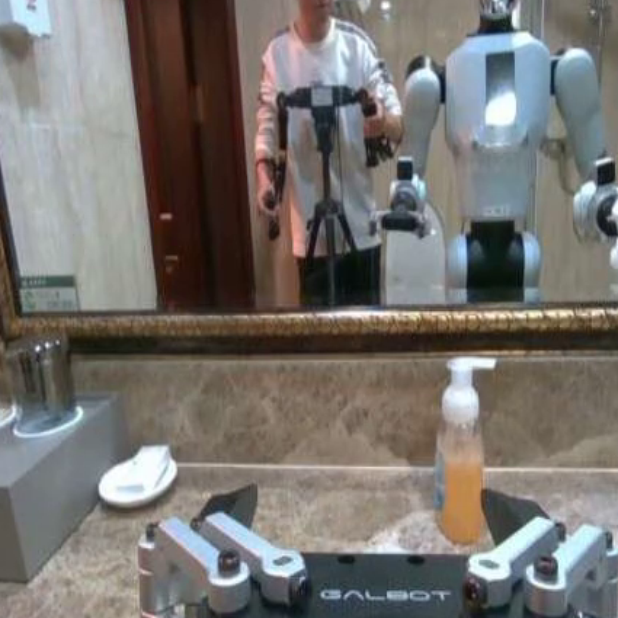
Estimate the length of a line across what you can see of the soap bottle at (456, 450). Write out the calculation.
Real size ≈ 4.9 cm
Edge pixels: (437, 449), (482, 452)
Size in the image = sqrt((482 - 437)^2 + (452 - 449)^2) = 45 px
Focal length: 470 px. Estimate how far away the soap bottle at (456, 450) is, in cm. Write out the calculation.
Distance = focal length * real size / size in the image = 470 * 4.9 / 45 = 51.2 cm
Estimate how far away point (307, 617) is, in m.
0.121
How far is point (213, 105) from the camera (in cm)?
188.9
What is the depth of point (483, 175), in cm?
123.6
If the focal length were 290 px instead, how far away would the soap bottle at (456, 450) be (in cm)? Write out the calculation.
Distance = focal length * real size / size in the image = 290 * 4.9 / 45 = 31.6 cm
